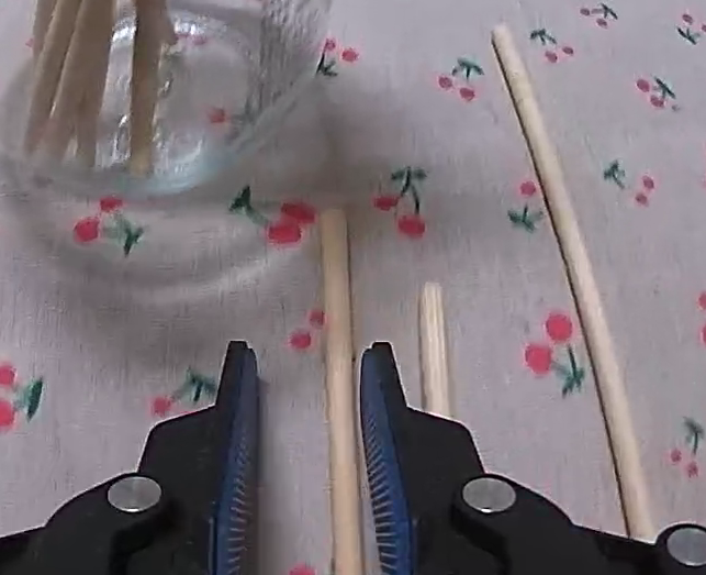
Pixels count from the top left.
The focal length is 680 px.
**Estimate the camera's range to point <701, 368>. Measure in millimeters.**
Somewhere near 149 mm.

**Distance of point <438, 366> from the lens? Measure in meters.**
Its depth is about 0.143 m.

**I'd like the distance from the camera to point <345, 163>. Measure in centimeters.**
I'd estimate 15.9 cm.

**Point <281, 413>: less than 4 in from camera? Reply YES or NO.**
NO.

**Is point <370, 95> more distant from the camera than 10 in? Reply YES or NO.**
NO.

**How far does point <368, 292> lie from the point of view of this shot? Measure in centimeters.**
That's 14.8 cm.

